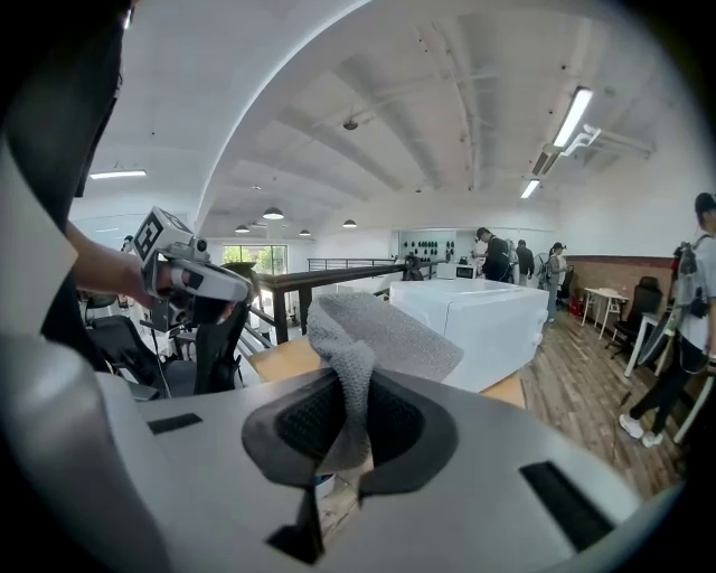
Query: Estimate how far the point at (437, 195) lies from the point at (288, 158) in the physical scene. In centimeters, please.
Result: That's roughly 501.5 centimeters.
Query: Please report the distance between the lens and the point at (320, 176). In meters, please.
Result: 4.614 meters.
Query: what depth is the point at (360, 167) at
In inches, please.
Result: Its depth is about 164.2 inches.
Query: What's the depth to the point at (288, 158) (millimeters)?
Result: About 3556 millimeters.
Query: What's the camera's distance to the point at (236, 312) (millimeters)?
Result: I'd say 770 millimeters.
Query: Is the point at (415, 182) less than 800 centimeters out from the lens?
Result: Yes.
